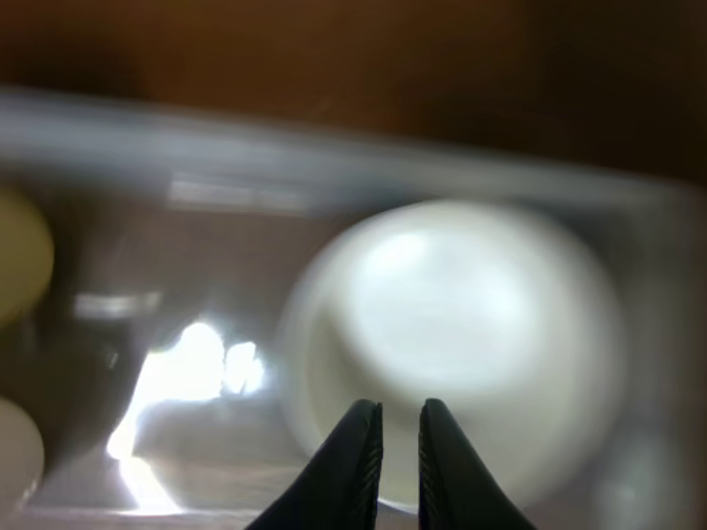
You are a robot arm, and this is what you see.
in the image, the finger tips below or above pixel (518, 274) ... below
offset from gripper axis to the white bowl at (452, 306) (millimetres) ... 25 to the right, 35 down
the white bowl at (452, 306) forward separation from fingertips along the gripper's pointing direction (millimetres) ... 114
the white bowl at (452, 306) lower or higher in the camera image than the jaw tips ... higher
